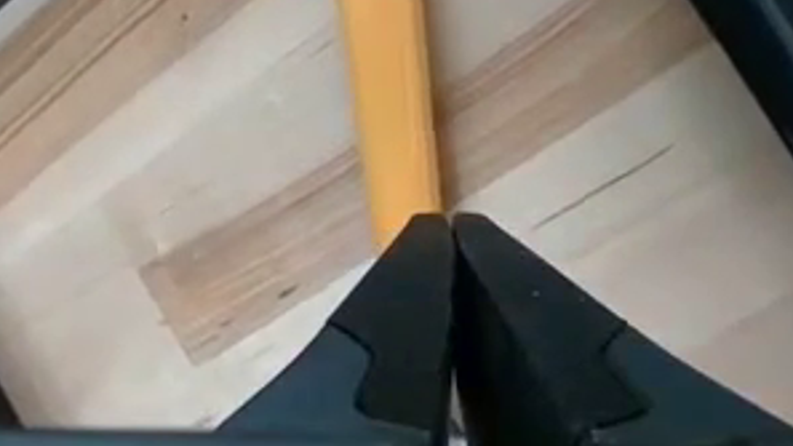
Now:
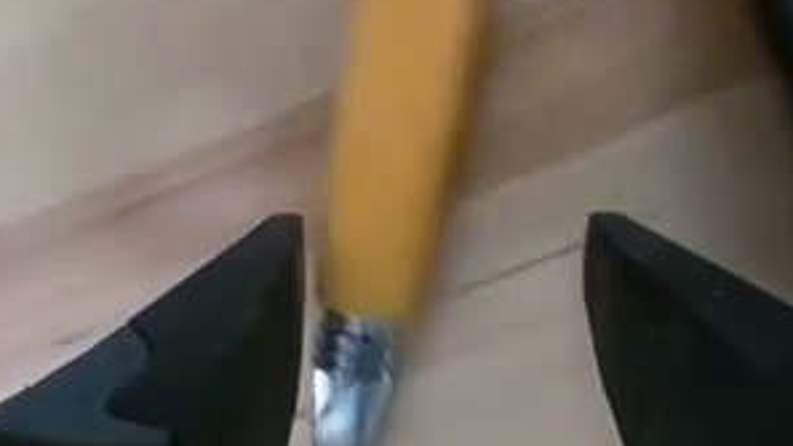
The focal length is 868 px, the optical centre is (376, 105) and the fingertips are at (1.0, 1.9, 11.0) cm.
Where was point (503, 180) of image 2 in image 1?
[555, 138]
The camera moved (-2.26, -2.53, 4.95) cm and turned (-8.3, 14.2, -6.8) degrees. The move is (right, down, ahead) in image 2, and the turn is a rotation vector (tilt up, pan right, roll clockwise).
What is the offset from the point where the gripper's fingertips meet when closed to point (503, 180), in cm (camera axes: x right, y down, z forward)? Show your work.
Match in image 1: (555, 138)
Lens distortion: small
Corrected for the turn = (555, 138) rotated by (8.3, -14.2, 6.8) degrees = (340, 20)
Shift in x = 340 − 503 = -163 px
Pixels from centre = 340 − 376 = -36 px
Depth = (focal length × move right − pixels from centre × move ahead) / shift = (868 × (-2.26) − (-36) × 4.95) / (-163) = (-1961.68 − (-178.2)) / (-163) = -1783.48 / (-163) = 10.9 cm
Right of the camera = (x − centre x) × depth / focal length = (503 − 376) × 10.9 / 868 = 1.6 cm
Down from the camera = (y − centre y) × depth / focal length = (180 − 105) × 10.9 / 868 = 0.9 cm
From the fingertips = (right, down, depth) − fingertips = (1.6, 0.9, 10.9) − (1.0, 1.9, 11.0) = (0.6, -1.0, -0.1) cm
Would the fingertips close on that exact spot? yes
